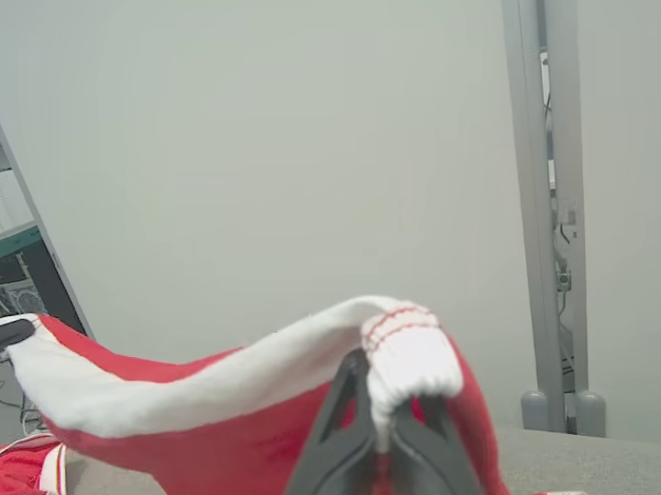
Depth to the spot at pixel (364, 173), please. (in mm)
723 mm
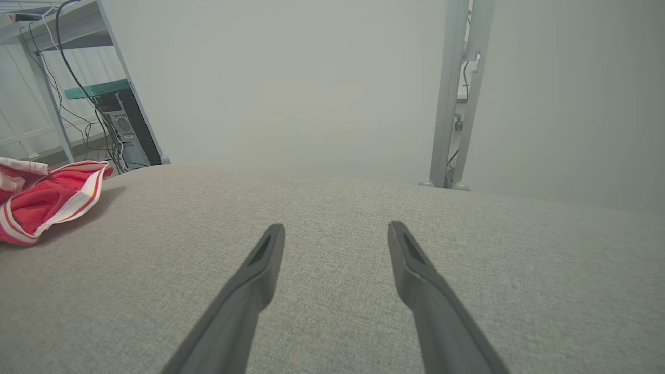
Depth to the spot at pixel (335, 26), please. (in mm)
505 mm
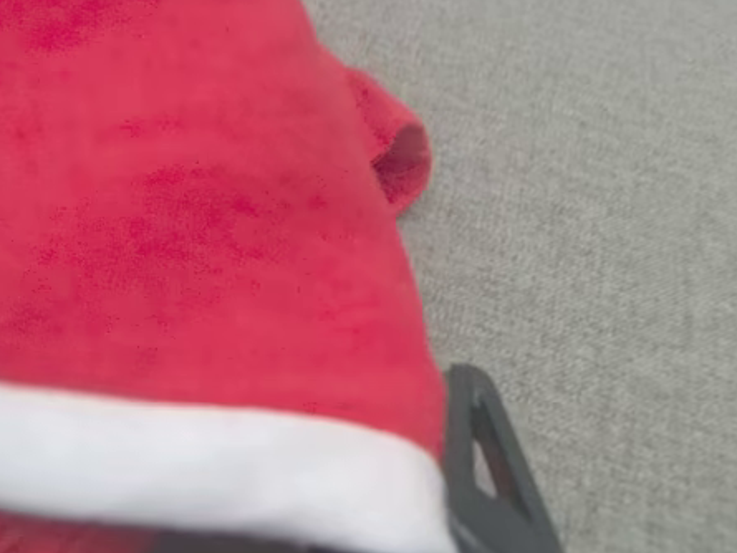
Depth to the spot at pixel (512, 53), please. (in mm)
187 mm
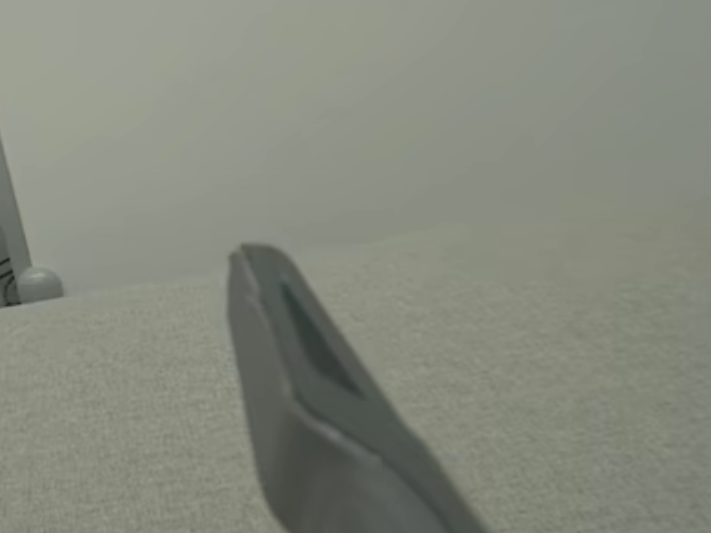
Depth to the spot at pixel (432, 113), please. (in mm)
748 mm
